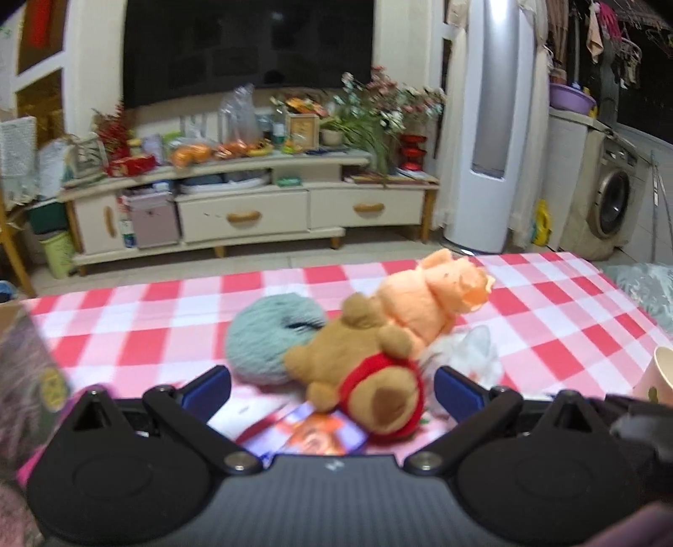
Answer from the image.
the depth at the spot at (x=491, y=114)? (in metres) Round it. It's about 1.04 m away.
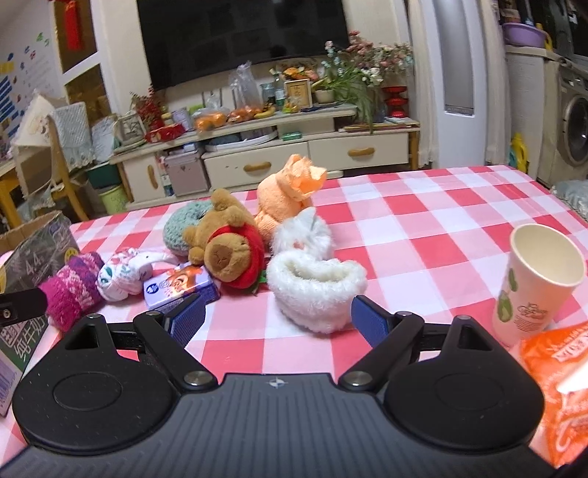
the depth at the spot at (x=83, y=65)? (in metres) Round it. It's about 1.22 m away.
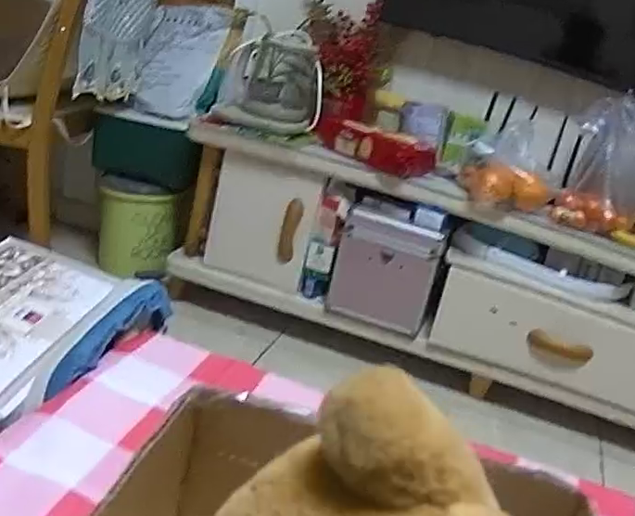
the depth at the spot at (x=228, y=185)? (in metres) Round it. It's about 1.47 m away.
